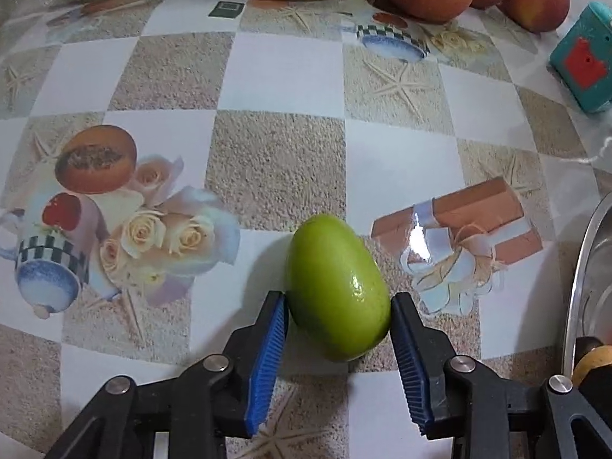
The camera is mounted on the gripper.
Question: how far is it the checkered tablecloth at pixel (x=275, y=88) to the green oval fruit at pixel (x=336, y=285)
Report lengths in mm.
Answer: Estimated: 114 mm.

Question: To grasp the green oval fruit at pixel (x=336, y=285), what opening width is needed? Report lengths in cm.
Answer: Roughly 3.5 cm.

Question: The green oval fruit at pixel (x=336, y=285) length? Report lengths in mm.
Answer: Maybe 51 mm.

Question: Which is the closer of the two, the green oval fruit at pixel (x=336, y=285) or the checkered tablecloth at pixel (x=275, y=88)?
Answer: The green oval fruit is closer.

